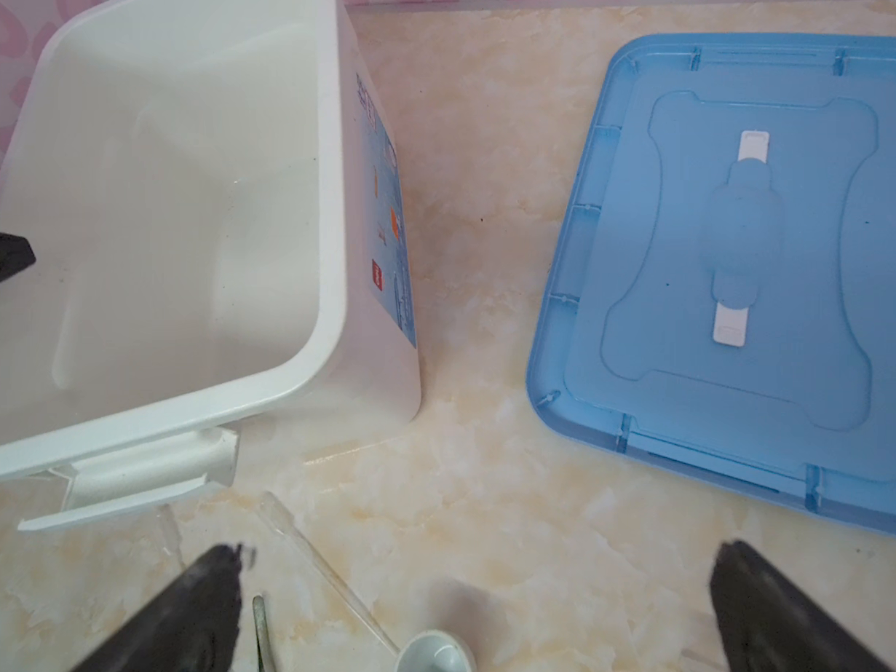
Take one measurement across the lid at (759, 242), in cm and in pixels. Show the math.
Real size ~ 33.6 cm
Endpoints: (750, 493), (767, 34)
Size in the image = sqrt((767 - 750)**2 + (493 - 34)**2) = 459 px
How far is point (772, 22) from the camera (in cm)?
41.9
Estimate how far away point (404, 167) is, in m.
0.46
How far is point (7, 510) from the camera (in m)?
0.42
